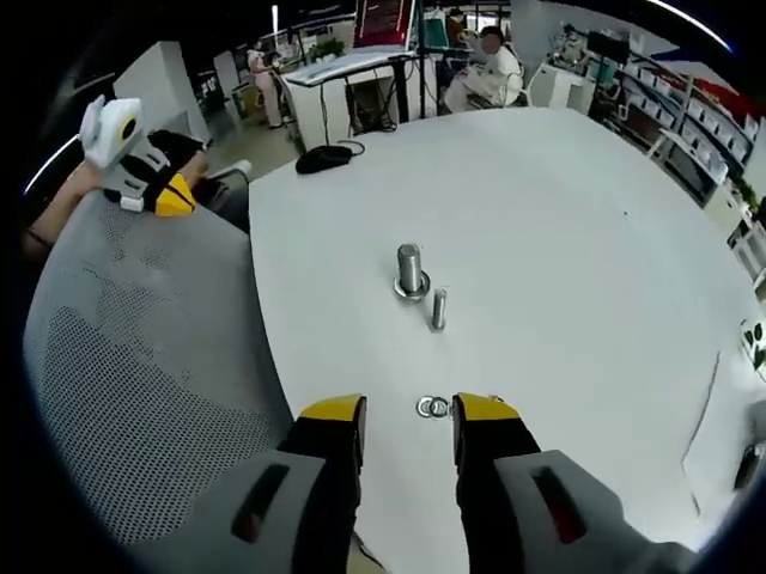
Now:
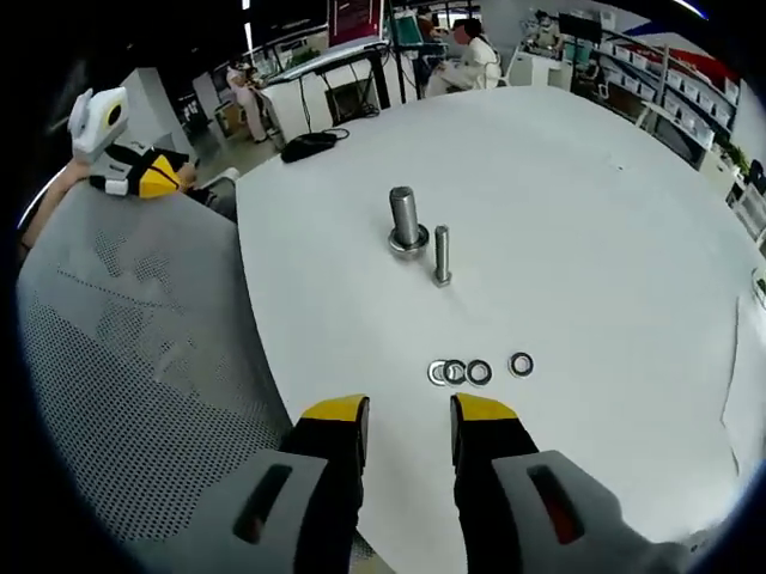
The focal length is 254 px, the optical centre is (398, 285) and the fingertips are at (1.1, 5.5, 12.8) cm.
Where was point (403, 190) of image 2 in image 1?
[411, 249]
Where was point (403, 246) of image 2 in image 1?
[406, 292]
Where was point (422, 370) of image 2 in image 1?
[412, 404]
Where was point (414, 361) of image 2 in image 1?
[406, 395]
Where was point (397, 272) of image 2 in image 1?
[398, 313]
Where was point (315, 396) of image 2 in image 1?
[313, 396]
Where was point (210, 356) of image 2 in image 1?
[218, 362]
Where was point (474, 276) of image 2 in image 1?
[466, 322]
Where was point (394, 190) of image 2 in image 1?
[402, 248]
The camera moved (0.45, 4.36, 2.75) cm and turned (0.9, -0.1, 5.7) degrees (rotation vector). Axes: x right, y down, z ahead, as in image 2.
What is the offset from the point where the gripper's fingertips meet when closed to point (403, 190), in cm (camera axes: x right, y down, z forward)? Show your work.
Match in image 1: (411, 249)
Lens distortion: small
With the camera's turn undone = (411, 249) rotated by (-0.9, 0.1, -5.7) degrees = (408, 252)
Parallax in y = 252 - 190 = 62 px
Pixels from centre = 252 - 285 = -33 px
Depth = (focal length * move down - pixels from centre * move ahead) / parallax = (254 * 4.36 - (-33) * 2.75) / 62 = (1107.44 - (-90.75)) / 62 = 1198.19 / 62 = 19.3 cm
Right of the camera ≈ 0.5 cm
Down from the camera ≈ -7.6 cm
From the fingertips = (right, down, depth) - fingertips = (0.5, -7.6, 19.3) - (1.1, 5.5, 12.8) = (-0.6, -13.1, 6.5) cm
If I closed now, would that point be between the fingertips? no
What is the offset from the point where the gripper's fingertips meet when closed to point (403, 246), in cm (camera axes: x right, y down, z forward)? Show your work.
Match in image 1: (406, 292)
Lens distortion: small
With the camera's turn undone = (406, 292) rotated by (-0.9, 0.1, -5.7) degrees = (407, 295)
Parallax in y = 295 - 246 = 49 px
Pixels from centre = 295 - 285 = 10 px
Depth = (focal length * move down - pixels from centre * move ahead) / parallax = (254 * 4.36 - 10 * 2.75) / 49 = (1107.44 - 27.5) / 49 = 1079.94 / 49 = 22.0 cm
Right of the camera = (x - centre x) * depth / focal length = (403 - 398) * 22.0 / 254 = 0.4 cm
Down from the camera = (y - centre y) * depth / focal length = (246 - 285) * 22.0 / 254 = -3.4 cm
From the fingertips = (right, down, depth) - fingertips = (0.4, -3.4, 22.0) - (1.1, 5.5, 12.8) = (-0.7, -8.9, 9.2) cm
If I closed now, would that point be between the fingertips? no
